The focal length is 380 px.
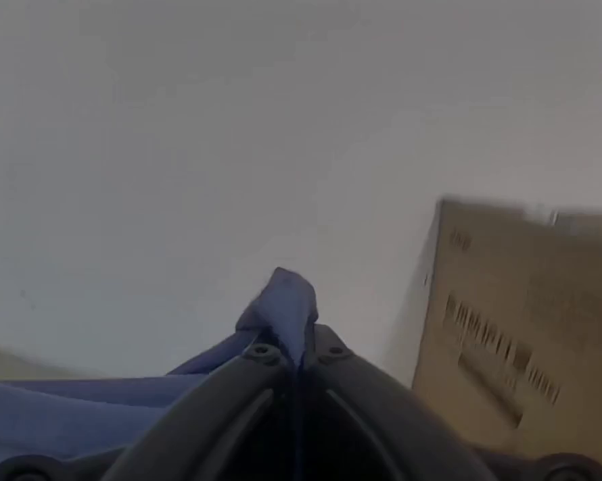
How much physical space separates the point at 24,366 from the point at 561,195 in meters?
1.383

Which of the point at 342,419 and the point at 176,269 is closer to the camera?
the point at 342,419

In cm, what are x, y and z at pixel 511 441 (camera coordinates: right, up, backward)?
(30.2, -30.7, -46.9)

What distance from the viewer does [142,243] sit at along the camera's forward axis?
0.768 metres

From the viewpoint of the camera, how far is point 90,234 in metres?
0.756

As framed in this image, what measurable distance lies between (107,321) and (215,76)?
59.2cm

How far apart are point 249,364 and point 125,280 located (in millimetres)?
780

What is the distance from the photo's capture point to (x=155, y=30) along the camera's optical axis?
68.2cm

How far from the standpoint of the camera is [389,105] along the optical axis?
0.752 m

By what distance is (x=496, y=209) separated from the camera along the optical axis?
0.601 metres

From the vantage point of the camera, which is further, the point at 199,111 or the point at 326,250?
the point at 326,250

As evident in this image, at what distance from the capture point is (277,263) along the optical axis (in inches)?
31.51

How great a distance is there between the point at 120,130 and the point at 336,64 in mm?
473

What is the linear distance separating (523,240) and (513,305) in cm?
9.8

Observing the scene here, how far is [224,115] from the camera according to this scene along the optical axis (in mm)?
731

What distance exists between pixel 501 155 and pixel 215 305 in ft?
2.368

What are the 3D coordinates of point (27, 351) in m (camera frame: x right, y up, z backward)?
(-0.676, -0.310, -0.792)

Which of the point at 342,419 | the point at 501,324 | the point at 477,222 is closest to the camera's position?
the point at 342,419

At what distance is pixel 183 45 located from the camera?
0.694 metres

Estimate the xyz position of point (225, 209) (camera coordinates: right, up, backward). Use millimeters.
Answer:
(-153, 62, -769)

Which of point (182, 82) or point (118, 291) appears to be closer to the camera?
point (182, 82)

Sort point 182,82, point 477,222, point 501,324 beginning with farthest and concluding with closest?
1. point 182,82
2. point 477,222
3. point 501,324

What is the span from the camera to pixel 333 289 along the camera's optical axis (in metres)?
0.821
